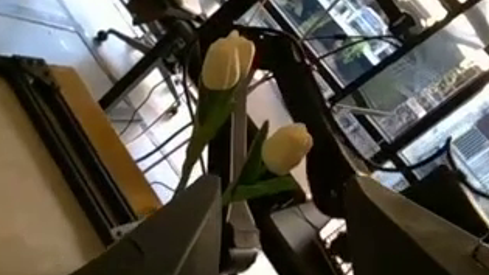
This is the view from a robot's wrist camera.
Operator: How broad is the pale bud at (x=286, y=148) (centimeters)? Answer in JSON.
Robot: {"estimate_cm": 3.1}
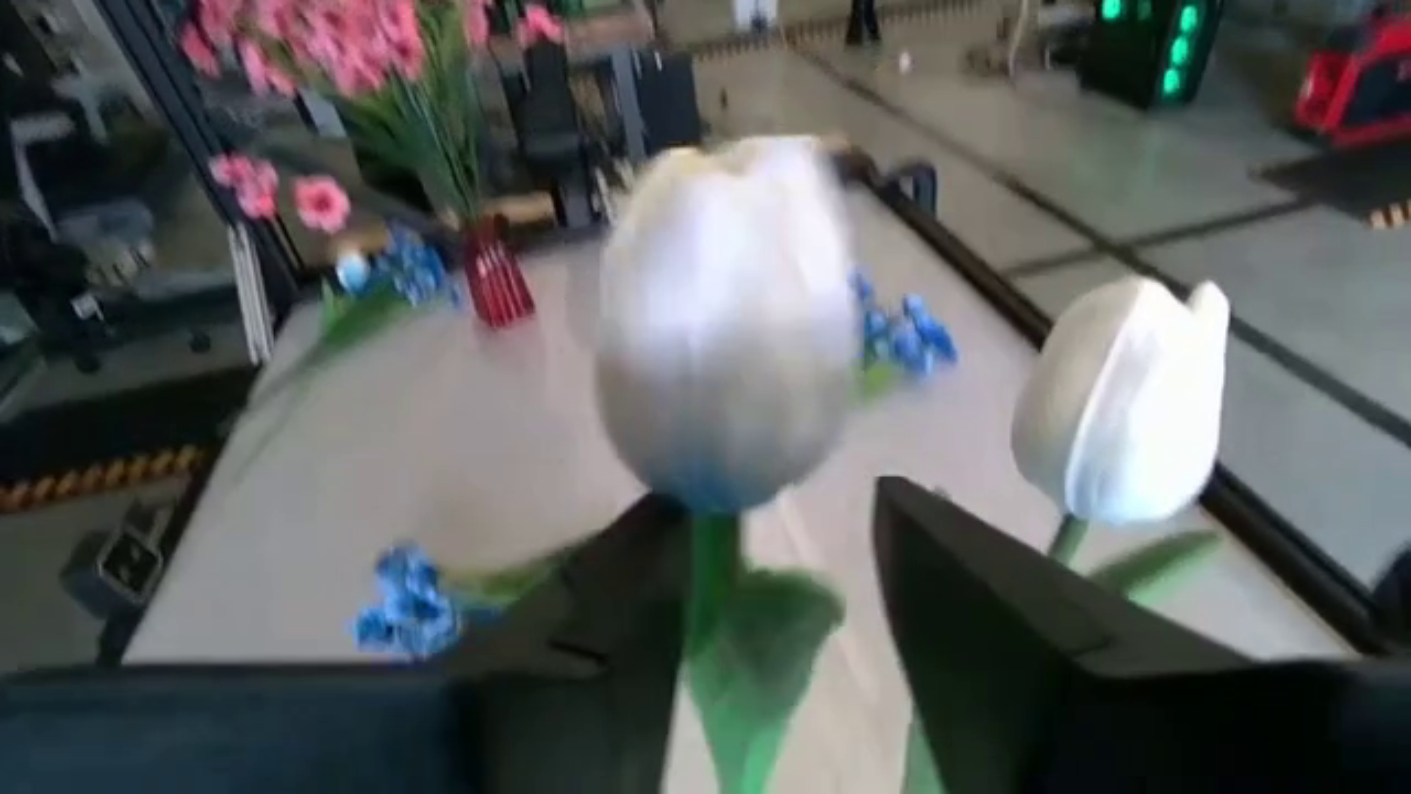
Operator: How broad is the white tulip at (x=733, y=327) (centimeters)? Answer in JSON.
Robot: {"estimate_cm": 3.5}
